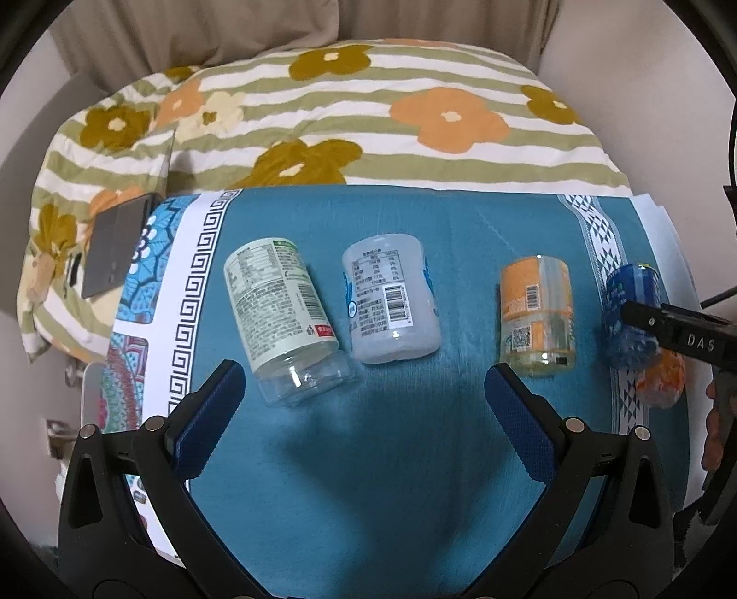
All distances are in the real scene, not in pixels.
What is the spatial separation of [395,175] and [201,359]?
1.494 ft

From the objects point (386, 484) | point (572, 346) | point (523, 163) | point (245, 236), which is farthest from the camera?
point (523, 163)

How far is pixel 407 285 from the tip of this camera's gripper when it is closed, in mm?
57

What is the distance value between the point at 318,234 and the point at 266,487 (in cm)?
22.6

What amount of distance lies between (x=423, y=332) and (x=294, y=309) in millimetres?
79

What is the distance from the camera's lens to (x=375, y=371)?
0.207 m

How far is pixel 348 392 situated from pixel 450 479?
10.7 cm

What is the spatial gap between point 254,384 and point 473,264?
0.211 m

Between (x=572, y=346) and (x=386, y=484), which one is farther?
(x=386, y=484)

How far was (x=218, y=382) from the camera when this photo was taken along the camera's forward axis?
0.286 ft

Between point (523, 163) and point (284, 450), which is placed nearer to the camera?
point (284, 450)

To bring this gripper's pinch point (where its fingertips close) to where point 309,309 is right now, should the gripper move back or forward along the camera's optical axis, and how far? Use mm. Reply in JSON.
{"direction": "forward", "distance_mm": 44}

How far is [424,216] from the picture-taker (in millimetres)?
258

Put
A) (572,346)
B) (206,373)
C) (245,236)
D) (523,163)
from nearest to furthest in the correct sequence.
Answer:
(572,346) < (206,373) < (245,236) < (523,163)

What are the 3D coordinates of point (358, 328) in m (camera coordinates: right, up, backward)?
(-0.005, -0.028, -0.171)

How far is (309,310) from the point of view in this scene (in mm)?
175

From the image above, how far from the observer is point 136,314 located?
23.2cm

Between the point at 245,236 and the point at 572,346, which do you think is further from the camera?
the point at 245,236

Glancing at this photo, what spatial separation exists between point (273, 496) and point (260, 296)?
0.532 feet

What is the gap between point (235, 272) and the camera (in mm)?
179

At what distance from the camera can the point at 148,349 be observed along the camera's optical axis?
21.8 centimetres

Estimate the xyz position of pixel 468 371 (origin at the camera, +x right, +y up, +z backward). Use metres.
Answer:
(0.080, -0.069, -0.203)

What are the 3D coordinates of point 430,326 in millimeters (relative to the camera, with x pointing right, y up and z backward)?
(40, -27, -168)

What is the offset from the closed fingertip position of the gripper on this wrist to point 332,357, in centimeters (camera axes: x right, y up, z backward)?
(-2.2, -1.5, -5.2)

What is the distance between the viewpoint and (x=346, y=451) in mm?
184

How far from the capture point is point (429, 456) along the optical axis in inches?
7.06

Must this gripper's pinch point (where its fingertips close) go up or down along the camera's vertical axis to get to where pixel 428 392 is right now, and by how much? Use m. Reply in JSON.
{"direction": "down", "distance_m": 0.048}
